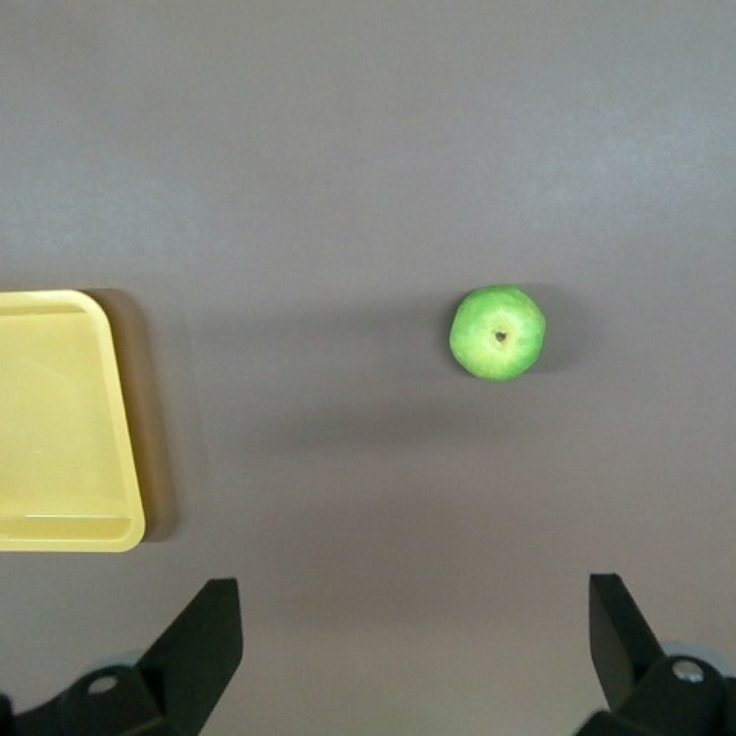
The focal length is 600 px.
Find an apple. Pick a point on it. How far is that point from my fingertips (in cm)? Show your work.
Where the fingertips would meet: at (415, 586), depth ~ 16.4 cm
Apple: at (500, 325), depth ~ 45.0 cm
Forward = object depth - fingertip depth = 45.0 - 16.4 = 28.6 cm
Right of the fingertips ~ 4.6 cm
Down from the fingertips ~ -9.3 cm
Total distance = sqrt(forward**2 + right**2 + down**2) = sqrt(28.6**2 + 4.6**2 + (-9.3)**2) = 30.4 cm
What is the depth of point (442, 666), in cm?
61.1
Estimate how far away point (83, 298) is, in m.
0.54
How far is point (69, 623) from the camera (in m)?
0.66
